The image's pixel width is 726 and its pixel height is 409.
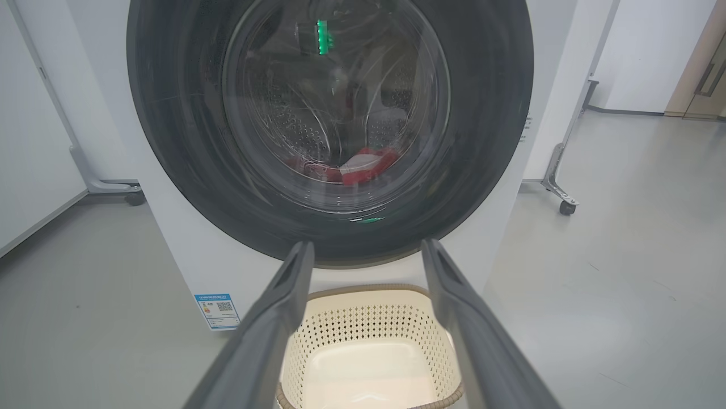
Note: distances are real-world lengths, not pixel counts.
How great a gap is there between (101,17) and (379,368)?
0.639 metres

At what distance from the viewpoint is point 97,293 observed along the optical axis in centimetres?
52.3

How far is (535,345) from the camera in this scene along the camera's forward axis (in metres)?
0.646

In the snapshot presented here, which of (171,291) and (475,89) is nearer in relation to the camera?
(475,89)

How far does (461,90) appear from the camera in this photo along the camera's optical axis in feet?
1.173

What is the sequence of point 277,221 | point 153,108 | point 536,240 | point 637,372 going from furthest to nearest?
point 536,240
point 637,372
point 277,221
point 153,108

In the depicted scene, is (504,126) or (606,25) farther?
(606,25)

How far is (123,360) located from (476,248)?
64.5cm

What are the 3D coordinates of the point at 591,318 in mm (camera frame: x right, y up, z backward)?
(636, -286, -753)

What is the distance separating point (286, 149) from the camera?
0.426m

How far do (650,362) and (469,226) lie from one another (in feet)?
2.237

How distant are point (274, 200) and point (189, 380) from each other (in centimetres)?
33.7

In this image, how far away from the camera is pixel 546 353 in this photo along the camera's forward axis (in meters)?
0.633

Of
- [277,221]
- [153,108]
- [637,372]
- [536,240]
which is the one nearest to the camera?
[153,108]

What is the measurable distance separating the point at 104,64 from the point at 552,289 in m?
1.089

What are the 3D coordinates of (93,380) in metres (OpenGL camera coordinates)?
(-0.429, -0.259, -0.407)

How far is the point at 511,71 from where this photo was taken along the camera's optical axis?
322mm

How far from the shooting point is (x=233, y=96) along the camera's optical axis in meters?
0.361

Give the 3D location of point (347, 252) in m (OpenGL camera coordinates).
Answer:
(-0.027, -0.057, -0.443)

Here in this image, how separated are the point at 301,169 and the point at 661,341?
106.9cm

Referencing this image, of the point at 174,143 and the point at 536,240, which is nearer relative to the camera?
the point at 174,143

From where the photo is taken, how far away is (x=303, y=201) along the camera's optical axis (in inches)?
16.81

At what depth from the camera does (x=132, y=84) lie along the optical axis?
28.4cm
